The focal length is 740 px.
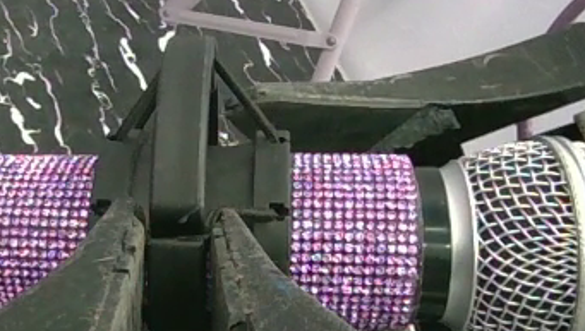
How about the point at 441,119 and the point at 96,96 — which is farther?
the point at 96,96

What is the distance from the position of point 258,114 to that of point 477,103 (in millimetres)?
80

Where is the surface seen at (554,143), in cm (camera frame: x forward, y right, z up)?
(17.6, 5.8, 0.5)

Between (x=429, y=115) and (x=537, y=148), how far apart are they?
0.05m

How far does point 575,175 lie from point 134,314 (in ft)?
0.35

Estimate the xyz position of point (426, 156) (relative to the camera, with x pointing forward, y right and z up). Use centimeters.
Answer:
(24.7, 4.2, 0.3)

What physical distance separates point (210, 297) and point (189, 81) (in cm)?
4.5

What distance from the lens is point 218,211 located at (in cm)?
14.6

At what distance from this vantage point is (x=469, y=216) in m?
0.16

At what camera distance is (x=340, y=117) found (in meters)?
0.21

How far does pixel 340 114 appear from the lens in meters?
0.21

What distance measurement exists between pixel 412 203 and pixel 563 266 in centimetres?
3.3

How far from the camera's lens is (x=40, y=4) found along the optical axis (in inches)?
21.21

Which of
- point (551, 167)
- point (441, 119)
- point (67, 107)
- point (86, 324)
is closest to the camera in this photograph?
point (86, 324)

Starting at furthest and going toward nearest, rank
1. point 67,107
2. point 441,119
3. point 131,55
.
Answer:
1. point 131,55
2. point 67,107
3. point 441,119

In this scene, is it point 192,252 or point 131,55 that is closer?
point 192,252

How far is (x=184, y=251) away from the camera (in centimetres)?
13.0

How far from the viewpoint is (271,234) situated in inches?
5.99

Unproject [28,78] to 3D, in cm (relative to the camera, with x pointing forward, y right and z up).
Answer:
(49.7, -18.5, 6.1)

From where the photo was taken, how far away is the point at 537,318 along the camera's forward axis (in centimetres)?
16.5

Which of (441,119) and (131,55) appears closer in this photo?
(441,119)

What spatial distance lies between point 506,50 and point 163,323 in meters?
0.15

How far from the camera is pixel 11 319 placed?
0.09 meters
